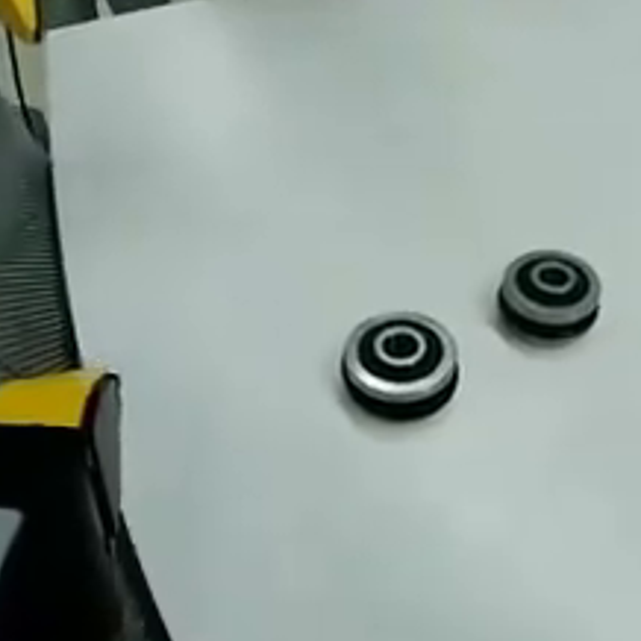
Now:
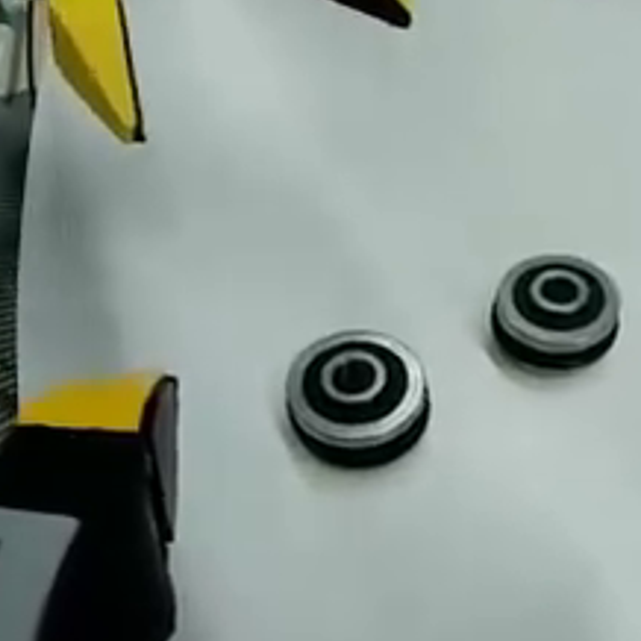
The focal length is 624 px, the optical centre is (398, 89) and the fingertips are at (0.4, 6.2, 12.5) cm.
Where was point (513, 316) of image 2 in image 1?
[517, 295]
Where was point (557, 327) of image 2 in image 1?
[553, 305]
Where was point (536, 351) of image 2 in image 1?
[537, 323]
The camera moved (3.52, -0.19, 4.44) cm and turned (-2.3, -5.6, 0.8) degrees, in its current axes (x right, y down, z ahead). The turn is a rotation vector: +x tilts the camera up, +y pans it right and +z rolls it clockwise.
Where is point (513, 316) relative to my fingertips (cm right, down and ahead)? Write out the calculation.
Match in image 1: (517, 295)
Lens distortion: noticeable, but triangulation still works here
With the camera's turn undone = (517, 295) rotated by (2.3, 5.6, -0.8) degrees = (582, 270)
Disparity in x = 582 - 513 = 69 px
Pixels from centre = 582 - 398 = 184 px
Depth = (focal length * move right - pixels from centre * move ahead) / disparity = (624 * 3.52 - 184 * 4.44) / 69 = (2196.48 - 816.96) / 69 = 1379.52 / 69 = 20.0 cm
Right of the camera ≈ 3.9 cm
Down from the camera ≈ 7.7 cm
Offset = (right, down, depth) - fingertips = (3.9, 7.7, 20.0) - (0.4, 6.2, 12.5) = (3.5, 1.5, 7.5) cm
Is that point where the fingertips would close? no
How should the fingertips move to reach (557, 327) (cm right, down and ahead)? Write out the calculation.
Match in image 1: (553, 305)
Lens distortion: noticeable, but triangulation still works here
With the camera's turn undone = (553, 305) rotated by (2.3, 5.6, -0.8) degrees = (620, 281)
Disparity in x = 620 - 557 = 63 px
Pixels from centre = 620 - 398 = 222 px
Depth = (focal length * move right - pixels from centre * move ahead) / disparity = (624 * 3.52 - 222 * 4.44) / 63 = (2196.48 - 985.68) / 63 = 1210.8 / 63 = 19.2 cm
Right of the camera ≈ 5.3 cm
Down from the camera ≈ 7.9 cm
Offset = (right, down, depth) - fingertips = (5.3, 7.9, 19.2) - (0.4, 6.2, 12.5) = (4.9, 1.7, 6.7) cm
Is that point where the fingertips would close? no
